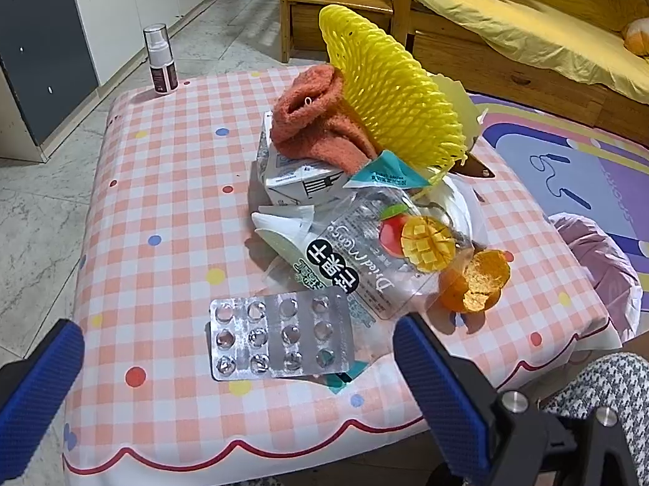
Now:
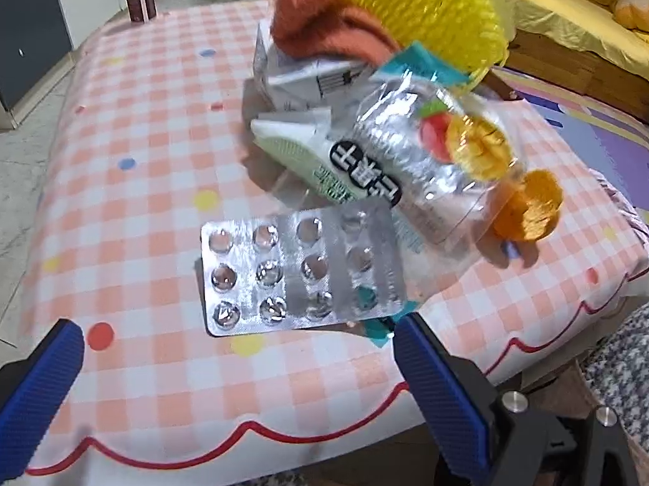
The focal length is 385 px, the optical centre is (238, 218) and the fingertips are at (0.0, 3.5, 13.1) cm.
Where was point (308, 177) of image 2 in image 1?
[292, 264]
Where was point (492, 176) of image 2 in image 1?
[435, 268]
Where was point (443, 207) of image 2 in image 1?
[391, 292]
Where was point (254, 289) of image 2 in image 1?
[246, 348]
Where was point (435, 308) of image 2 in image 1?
[383, 366]
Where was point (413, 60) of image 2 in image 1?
[382, 168]
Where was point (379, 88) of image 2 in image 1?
[351, 194]
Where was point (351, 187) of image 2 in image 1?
[320, 277]
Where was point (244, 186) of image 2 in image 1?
[245, 265]
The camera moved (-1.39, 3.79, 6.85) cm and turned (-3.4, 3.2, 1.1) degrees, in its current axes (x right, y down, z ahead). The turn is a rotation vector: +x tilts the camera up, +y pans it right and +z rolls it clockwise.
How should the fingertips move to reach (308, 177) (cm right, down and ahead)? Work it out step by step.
Same point in image 1: (292, 264)
Lens distortion: small
Without the rotation = (292, 264) rotated by (3.4, -3.2, -1.1) degrees = (271, 240)
Parallax in y = 240 − 177 = 63 px
Pixels from centre = 240 − 218 = 22 px
Depth = (focal length × move down − pixels from centre × move ahead) ÷ parallax = (385 × 3.79 − 22 × 6.85) ÷ 63 = (1459.15 − 150.7) ÷ 63 = 1308.45 ÷ 63 = 20.8 cm
Right of the camera = (x − centre x) × depth ÷ focal length = (308 − 238) × 20.8 ÷ 385 = 3.8 cm
Down from the camera = (y − centre y) × depth ÷ focal length = (177 − 218) × 20.8 ÷ 385 = -2.2 cm
From the fingertips = (right, down, depth) − fingertips = (3.8, -2.2, 20.8) − (0.0, 3.5, 13.1) = (3.8, -5.7, 7.7) cm
Would the fingertips close on that exact spot? no
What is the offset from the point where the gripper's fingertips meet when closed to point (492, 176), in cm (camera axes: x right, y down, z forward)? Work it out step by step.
Same point in image 1: (435, 268)
Lens distortion: too large to triangulate
Estimated depth ≈ 16.4 cm
Right of the camera ≈ 12.9 cm
Down from the camera ≈ -2.1 cm
From the fingertips = (right, down, depth) − fingertips = (12.9, -2.1, 16.4) − (0.0, 3.5, 13.1) = (12.9, -5.6, 3.3) cm
Would the fingertips close on that exact spot? no
